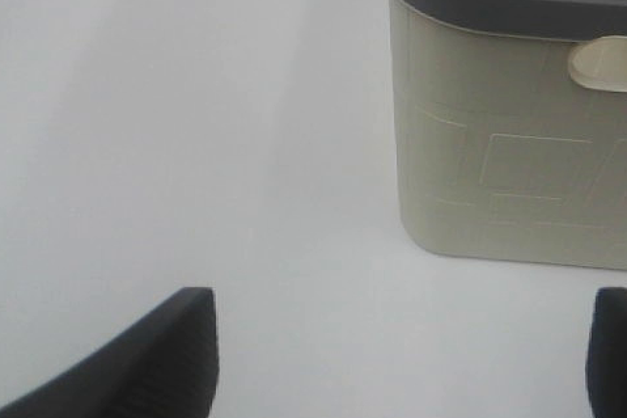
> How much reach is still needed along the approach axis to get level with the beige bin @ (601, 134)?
177 millimeters from the fingertips.
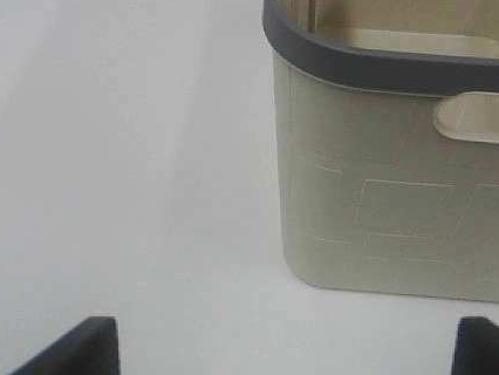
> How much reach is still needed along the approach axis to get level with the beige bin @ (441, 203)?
189 millimeters from the fingertips.
